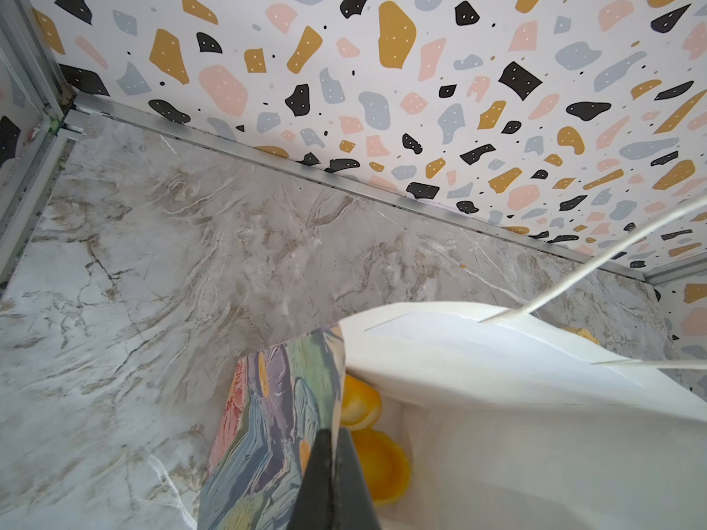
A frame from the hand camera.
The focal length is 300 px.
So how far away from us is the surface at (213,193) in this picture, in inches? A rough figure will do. approx. 15 inches
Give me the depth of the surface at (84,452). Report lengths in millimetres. approx. 232 millimetres
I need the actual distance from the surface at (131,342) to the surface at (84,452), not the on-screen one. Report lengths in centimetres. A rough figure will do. approx. 9 centimetres
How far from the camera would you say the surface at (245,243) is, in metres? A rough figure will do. approx. 0.36 metres
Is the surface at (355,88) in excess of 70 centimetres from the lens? no
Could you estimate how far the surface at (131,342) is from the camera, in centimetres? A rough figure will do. approx. 28 centimetres
